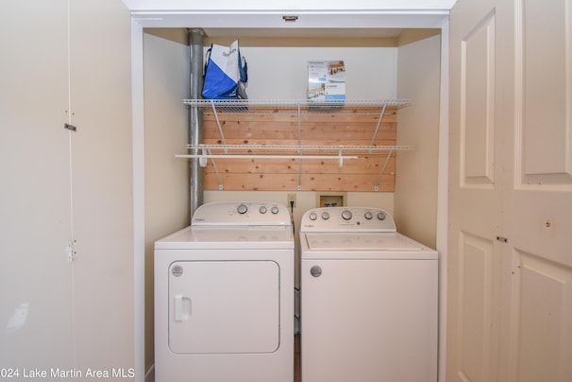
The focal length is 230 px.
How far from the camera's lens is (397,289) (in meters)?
1.25

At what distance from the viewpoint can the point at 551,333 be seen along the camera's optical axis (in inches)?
27.6

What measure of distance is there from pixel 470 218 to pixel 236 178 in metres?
1.64

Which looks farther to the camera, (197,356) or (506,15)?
(197,356)

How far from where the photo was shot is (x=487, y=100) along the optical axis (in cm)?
94

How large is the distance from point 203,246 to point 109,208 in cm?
46

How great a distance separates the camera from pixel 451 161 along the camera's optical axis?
1.18 meters

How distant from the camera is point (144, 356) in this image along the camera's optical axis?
1.35 metres

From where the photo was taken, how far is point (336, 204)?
2094 mm

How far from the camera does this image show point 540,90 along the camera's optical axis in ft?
2.37

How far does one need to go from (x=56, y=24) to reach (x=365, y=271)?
162 centimetres

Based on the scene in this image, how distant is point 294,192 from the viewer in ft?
6.80

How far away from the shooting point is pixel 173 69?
1.67m

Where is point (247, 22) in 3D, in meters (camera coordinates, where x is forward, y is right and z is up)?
(1.27, -0.21, 0.92)

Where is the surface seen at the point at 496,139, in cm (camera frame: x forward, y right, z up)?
(89, 81, 20)

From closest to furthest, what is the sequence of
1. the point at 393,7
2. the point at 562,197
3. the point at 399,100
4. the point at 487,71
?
the point at 562,197 → the point at 487,71 → the point at 393,7 → the point at 399,100

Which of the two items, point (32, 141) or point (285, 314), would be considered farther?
point (285, 314)

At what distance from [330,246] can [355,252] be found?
0.48 feet

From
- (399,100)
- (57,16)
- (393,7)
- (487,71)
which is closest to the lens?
(57,16)

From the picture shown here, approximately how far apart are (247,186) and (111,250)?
1.14 metres

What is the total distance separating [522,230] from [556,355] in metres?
0.36

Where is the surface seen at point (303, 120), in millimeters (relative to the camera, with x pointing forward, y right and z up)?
(2029, 153, 611)

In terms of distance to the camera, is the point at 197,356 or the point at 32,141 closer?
the point at 32,141
